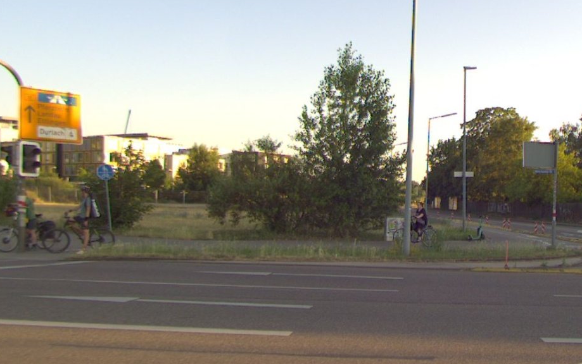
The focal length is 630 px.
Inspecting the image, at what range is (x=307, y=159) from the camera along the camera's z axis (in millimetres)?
26535

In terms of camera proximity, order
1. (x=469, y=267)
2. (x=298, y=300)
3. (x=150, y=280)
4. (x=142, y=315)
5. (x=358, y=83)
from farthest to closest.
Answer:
(x=358, y=83), (x=469, y=267), (x=150, y=280), (x=298, y=300), (x=142, y=315)

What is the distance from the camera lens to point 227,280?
1271 cm

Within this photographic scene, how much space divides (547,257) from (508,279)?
6455 mm

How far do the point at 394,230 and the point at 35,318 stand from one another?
19178 mm

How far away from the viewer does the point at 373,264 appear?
15876mm

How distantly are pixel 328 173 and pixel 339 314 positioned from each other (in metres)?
19.0

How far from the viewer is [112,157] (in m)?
26.4

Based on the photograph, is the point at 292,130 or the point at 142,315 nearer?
the point at 142,315

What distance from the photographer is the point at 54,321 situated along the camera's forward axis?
27.4 feet

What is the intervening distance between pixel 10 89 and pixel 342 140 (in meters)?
11.2

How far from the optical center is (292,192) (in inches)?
988

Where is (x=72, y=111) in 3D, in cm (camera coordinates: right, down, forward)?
(-646, -202, 2081)

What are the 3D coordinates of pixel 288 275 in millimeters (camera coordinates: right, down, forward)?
(-22, 1904, 13394)

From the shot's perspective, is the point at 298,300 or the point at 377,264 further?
the point at 377,264

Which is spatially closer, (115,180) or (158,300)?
(158,300)

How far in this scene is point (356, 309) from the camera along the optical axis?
9.20 m

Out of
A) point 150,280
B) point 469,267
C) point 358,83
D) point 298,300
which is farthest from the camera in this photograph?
point 358,83

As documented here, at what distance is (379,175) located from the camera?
25930mm

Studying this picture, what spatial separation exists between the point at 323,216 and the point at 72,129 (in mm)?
11706

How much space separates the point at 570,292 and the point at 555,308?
2.14 meters

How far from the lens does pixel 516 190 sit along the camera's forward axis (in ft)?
221

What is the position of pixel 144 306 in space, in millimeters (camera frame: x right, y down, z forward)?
(-2057, 1734, 9566)
